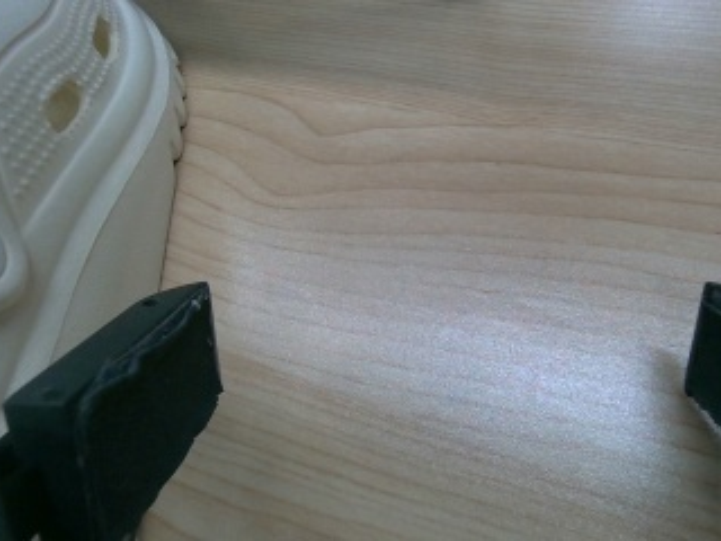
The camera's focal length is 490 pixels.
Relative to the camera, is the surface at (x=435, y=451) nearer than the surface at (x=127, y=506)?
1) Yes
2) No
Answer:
2
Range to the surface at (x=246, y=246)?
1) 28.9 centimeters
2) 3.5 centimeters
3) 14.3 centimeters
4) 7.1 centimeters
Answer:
3
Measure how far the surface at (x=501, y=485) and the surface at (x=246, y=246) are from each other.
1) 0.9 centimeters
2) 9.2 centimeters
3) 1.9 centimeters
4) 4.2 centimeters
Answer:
2
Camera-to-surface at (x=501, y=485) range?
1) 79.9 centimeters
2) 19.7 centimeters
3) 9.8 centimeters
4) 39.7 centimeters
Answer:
3
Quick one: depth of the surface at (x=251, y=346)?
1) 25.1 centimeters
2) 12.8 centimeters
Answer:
2
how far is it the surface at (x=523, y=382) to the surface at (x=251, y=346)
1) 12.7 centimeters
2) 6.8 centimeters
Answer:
2
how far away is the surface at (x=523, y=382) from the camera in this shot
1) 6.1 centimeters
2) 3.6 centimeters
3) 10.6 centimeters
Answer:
3
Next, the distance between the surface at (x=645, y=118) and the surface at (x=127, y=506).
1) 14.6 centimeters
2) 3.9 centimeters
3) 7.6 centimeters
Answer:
1
